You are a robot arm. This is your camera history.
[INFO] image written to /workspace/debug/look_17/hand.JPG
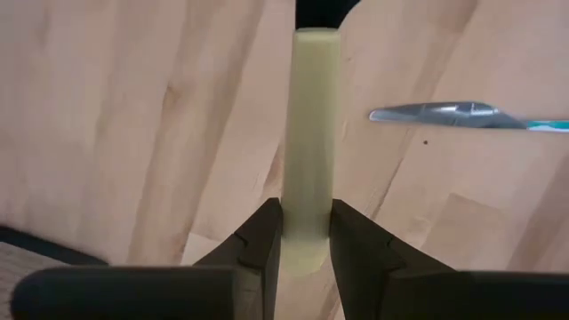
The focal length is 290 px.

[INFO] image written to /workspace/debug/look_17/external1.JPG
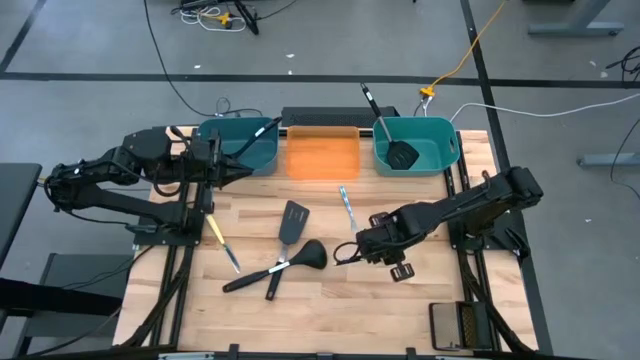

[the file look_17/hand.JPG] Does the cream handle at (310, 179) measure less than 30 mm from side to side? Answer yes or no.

Yes

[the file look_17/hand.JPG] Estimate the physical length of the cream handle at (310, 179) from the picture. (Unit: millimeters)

81 mm

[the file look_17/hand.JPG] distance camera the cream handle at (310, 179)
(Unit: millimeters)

91 mm

